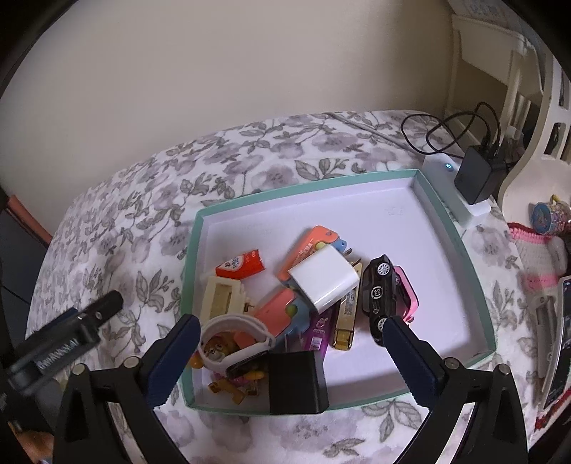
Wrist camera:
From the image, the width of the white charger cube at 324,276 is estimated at 4.3 cm.
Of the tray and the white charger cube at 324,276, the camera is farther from the tray.
